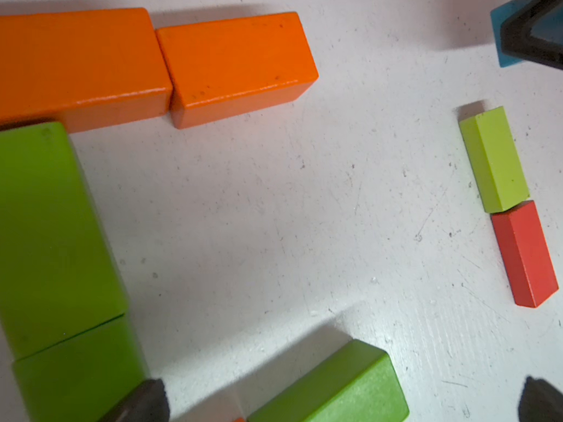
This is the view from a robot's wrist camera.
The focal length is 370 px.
What is the depth separation between pixel (365, 398) and pixel (445, 124), the farther of the two? Roughly is fine. Tell me briefly.
by 0.06 meters
Which is more close to camera, pixel (375, 421) or pixel (373, 240)? Tell me briefly.
Should be pixel (375, 421).
Need depth of pixel (546, 340) from the camera. Roughly is fine. Tell me briefly.
It's about 0.23 meters away.
Is distance camera to pixel (165, 176) smaller than 0.07 meters?
no
Measure the straight-line distance from pixel (375, 421) to pixel (365, 398). Roughly is fine. Tell me briefly.
About 0.01 meters, straight-line.
Quick one: depth of pixel (246, 81)? Roughly is fine. Tell me briefly.
Estimated at 0.14 meters.
